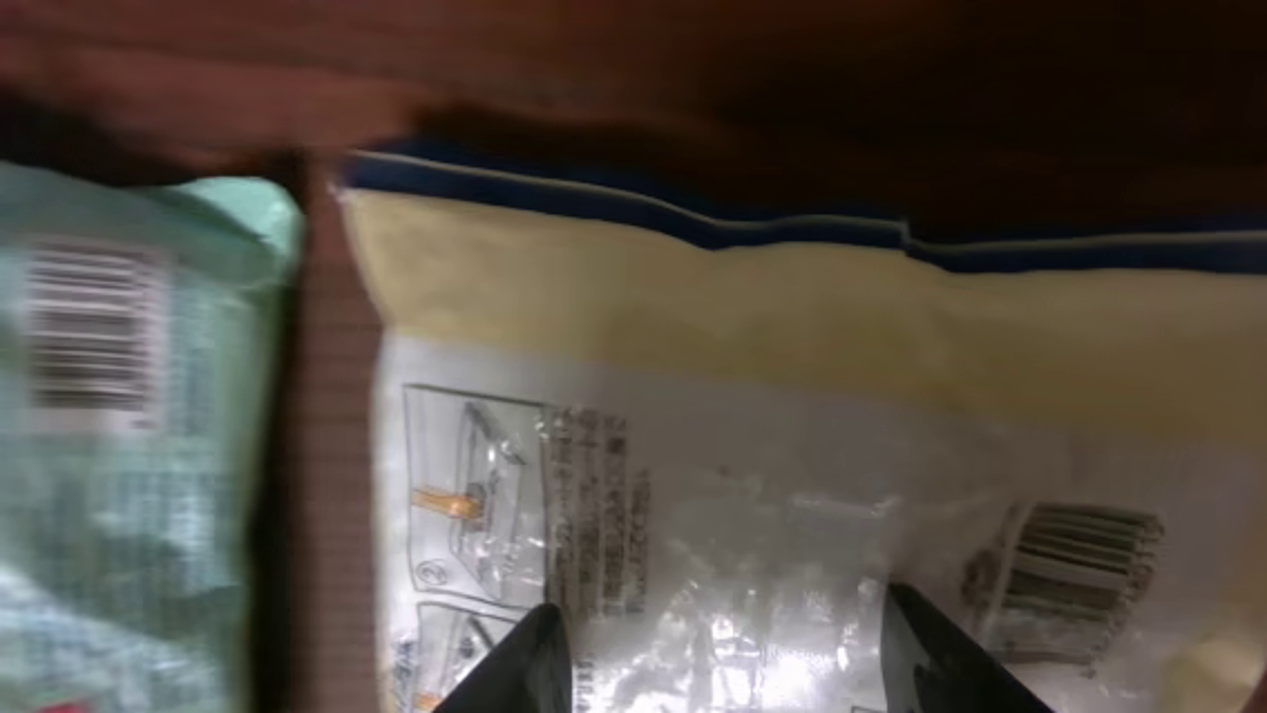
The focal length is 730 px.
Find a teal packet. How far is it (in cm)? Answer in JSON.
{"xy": [146, 271], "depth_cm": 10.4}
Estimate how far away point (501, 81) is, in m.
0.114
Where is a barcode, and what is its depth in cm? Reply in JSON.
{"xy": [97, 280], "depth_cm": 10.2}
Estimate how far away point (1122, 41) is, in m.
0.108
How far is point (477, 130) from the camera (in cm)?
11.6
